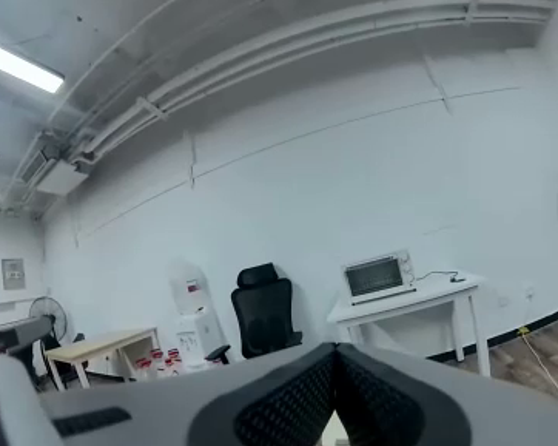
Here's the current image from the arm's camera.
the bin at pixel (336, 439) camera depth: 0.70 m
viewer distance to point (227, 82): 2.04 m
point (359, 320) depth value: 1.17 m
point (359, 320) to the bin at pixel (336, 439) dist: 0.62 m
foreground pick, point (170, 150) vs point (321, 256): point (321, 256)
